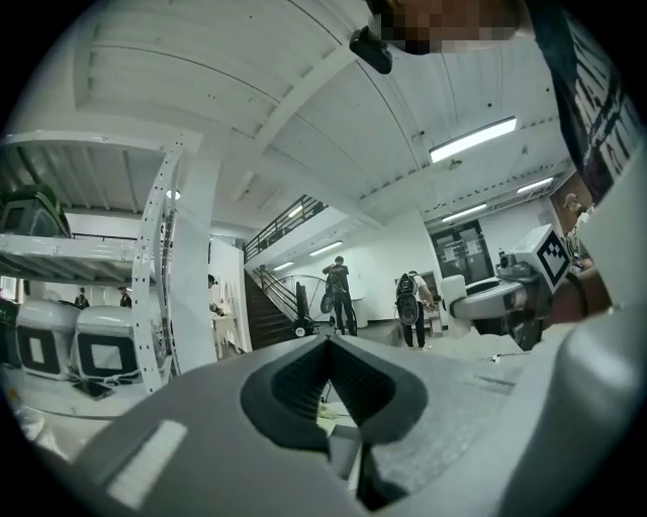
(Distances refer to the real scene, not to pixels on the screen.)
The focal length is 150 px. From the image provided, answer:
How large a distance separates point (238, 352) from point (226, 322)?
60.5 centimetres

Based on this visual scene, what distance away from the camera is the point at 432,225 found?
3.716m

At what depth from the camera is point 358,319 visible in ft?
11.367

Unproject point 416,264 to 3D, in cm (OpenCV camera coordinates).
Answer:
(197.7, 11.5, 301.2)

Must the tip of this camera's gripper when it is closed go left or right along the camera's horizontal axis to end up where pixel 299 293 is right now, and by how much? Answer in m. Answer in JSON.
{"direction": "left", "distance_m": 0.180}

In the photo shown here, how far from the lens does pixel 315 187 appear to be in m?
1.883

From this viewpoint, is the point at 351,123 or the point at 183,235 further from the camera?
the point at 351,123

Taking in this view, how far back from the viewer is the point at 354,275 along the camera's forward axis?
3876 millimetres

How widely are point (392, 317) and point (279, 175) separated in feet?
11.421

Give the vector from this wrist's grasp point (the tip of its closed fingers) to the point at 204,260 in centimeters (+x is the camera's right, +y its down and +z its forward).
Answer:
(-71.8, -4.6, 66.1)

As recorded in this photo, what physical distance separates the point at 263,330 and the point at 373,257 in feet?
9.690

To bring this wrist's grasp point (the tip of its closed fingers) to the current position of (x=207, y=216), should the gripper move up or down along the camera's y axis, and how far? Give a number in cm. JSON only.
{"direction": "up", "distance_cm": 32.8}

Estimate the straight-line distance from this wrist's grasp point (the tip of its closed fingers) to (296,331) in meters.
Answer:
0.953

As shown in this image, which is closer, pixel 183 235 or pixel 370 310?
pixel 183 235

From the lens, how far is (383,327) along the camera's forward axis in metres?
3.043

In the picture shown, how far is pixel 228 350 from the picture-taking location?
8.354ft

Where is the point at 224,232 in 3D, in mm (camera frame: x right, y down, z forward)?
(-4412, -1159, 6033)

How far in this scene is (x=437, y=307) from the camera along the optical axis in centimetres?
243.2

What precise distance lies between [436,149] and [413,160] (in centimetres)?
66.2

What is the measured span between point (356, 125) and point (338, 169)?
654 mm

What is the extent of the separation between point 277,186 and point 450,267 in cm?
678.5

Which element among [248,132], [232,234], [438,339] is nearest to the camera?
[248,132]

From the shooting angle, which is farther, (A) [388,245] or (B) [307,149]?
(A) [388,245]

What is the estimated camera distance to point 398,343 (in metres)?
2.573

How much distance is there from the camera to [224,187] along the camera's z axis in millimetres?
4892

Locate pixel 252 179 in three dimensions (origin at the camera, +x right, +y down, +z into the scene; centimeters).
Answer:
(-262.6, -290.5, 488.9)

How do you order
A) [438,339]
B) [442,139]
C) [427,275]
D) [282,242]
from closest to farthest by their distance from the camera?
[442,139], [438,339], [427,275], [282,242]
